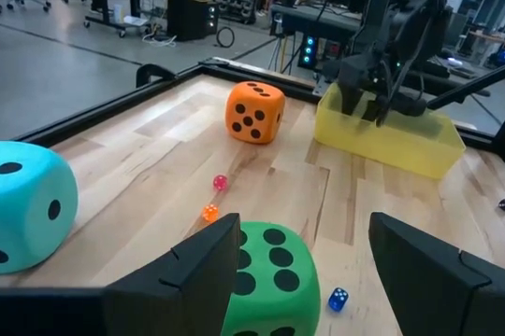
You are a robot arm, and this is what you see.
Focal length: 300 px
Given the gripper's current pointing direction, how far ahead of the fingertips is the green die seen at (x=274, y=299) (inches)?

1.9 in

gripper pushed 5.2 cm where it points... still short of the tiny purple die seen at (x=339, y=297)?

yes

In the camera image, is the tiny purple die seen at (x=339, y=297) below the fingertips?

yes

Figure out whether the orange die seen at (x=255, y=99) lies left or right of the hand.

left

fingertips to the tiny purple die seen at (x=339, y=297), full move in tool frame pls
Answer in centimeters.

4.2 cm to the right; 14.5 cm down; 12.1 cm forward

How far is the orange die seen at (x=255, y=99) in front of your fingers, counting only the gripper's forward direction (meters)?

0.384 m

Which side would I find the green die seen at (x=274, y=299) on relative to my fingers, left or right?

left

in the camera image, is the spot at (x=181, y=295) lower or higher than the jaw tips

lower

